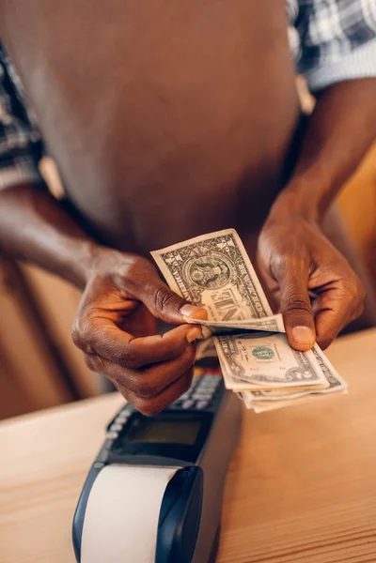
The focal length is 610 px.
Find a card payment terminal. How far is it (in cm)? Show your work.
Location: (193, 462)
Endpoints: (142, 561), (204, 370)
Span in pixels = sqrt((204 - 142)^2 + (561 - 370)^2) = 201 px
True span: about 13.5 cm
Depth = focal length * true span / span in pixels = 610 * 13.5 / 201 = 41.0 cm
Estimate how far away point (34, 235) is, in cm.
55.2
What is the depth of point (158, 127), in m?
0.48
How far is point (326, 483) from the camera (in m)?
0.42
